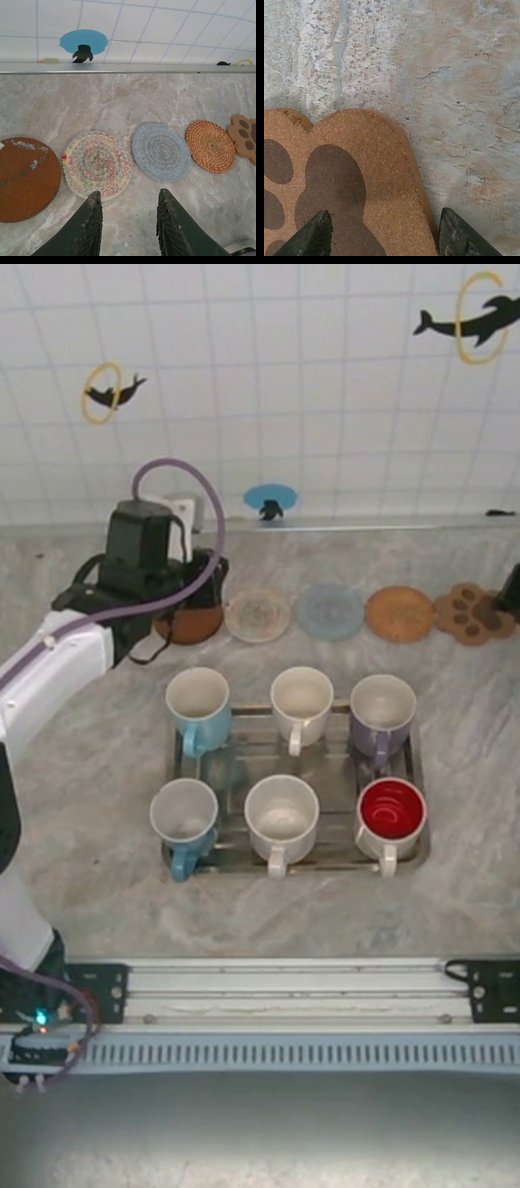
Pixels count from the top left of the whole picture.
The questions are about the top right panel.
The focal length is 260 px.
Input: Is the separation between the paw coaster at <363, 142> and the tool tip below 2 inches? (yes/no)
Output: Yes.
